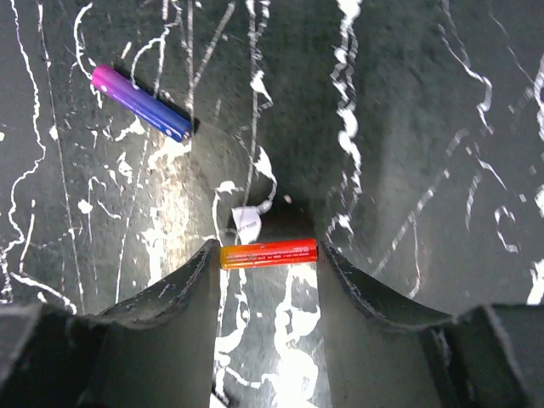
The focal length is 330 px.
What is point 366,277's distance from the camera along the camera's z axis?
0.329 feet

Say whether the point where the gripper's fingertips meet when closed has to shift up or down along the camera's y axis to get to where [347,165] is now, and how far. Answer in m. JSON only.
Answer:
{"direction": "up", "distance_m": 0.038}

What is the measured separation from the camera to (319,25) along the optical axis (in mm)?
131

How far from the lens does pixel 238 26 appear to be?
0.435 feet

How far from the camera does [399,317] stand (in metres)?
0.066

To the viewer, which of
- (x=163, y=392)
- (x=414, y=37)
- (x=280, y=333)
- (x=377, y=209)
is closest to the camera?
(x=163, y=392)

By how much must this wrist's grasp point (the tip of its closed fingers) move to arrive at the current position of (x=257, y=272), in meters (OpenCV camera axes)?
(-0.007, 0.013, 0.018)

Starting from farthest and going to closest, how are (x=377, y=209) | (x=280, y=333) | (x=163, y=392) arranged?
(x=280, y=333), (x=377, y=209), (x=163, y=392)

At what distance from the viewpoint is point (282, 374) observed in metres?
0.187

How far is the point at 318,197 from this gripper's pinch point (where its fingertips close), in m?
0.032

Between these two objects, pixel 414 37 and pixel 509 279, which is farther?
pixel 509 279

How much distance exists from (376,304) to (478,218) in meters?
0.102

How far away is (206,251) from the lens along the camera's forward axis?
129mm

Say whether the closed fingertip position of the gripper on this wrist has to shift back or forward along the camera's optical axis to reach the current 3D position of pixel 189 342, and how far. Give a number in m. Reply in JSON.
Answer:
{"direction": "back", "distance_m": 0.063}

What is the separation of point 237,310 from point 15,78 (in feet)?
0.487

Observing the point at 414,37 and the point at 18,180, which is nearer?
the point at 414,37

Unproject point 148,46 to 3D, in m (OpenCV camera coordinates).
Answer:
(-0.053, -0.067, 0.137)

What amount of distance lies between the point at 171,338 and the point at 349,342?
44 mm

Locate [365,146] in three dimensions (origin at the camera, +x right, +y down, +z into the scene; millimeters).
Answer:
(39, -27, 145)

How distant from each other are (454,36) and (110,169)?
15.7 centimetres

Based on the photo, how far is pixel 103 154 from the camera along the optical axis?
153mm

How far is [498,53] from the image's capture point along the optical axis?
13.0 centimetres

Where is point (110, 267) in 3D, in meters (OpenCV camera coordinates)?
(-0.086, 0.031, 0.172)

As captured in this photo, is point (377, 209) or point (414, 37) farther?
point (377, 209)

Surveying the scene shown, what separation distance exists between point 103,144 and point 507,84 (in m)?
0.175

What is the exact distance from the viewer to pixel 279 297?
0.562 feet

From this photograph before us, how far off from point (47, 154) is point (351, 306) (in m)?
0.153
